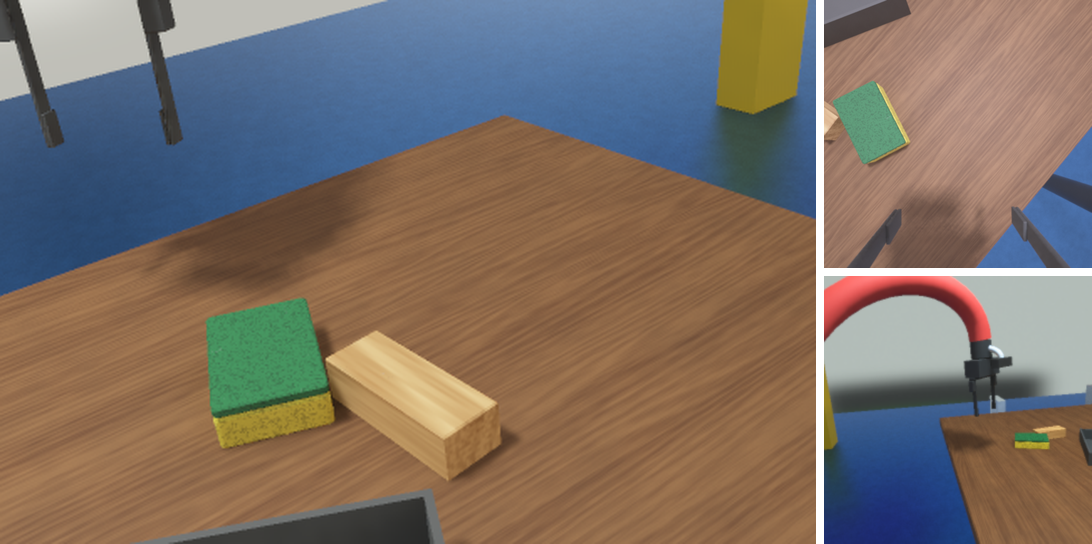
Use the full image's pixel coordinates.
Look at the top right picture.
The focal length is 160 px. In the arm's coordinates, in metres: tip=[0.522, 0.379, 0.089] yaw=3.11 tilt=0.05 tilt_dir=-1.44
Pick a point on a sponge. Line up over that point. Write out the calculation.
Sponge: pixel (871, 122)
Spot straight below the gripper: (957, 179)
Gap right in the image ≈ -0.112 m
Gap up in the image ≈ 0.083 m
Image right, in the arm's axes = (cos(yaw), sin(yaw)) = (cos(3.11), sin(3.11)) = (-1.000, 0.032)
Image up, in the arm's axes = (-sin(yaw), cos(yaw)) = (-0.032, -1.000)
Move = gap right · image right + gap up · image up = -0.112 · (-1.000, 0.032) + 0.083 · (-0.032, -1.000) = (0.109, -0.087) m
New position = tip + move = (0.522, 0.379) + (0.109, -0.087) = (0.631, 0.292) m
Distance to move = √(0.109² + (-0.087)²) = 0.139 m
Lined up before the move (within 0.02 m)? 0.139 ≥ 0.02, so no
